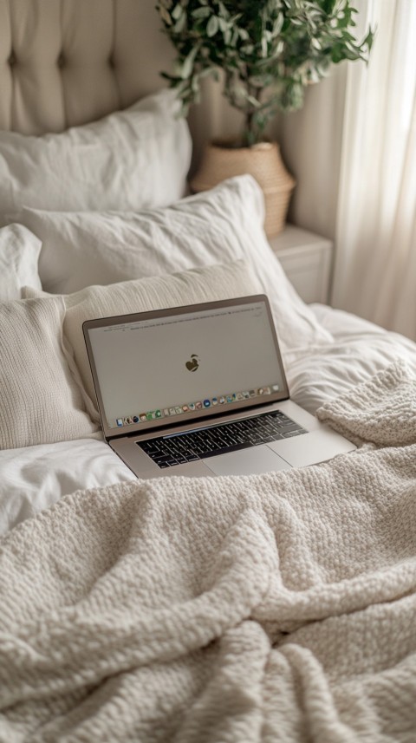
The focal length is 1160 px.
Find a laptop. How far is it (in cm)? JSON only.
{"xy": [200, 394], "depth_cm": 207.4}
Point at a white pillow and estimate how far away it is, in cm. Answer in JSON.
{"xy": [175, 248], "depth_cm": 231.2}
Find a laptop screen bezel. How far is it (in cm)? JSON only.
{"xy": [185, 415], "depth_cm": 205.5}
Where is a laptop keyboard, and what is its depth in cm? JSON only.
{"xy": [220, 438], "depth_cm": 202.1}
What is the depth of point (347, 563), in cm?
171.4
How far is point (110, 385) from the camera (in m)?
2.004
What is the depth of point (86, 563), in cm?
168.2
